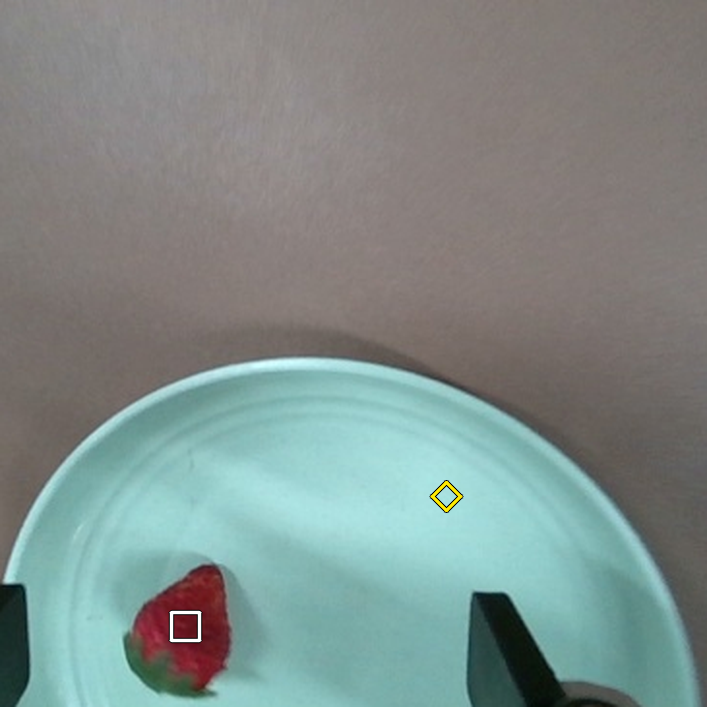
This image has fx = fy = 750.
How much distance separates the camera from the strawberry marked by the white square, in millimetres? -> 225
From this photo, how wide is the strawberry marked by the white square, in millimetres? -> 32
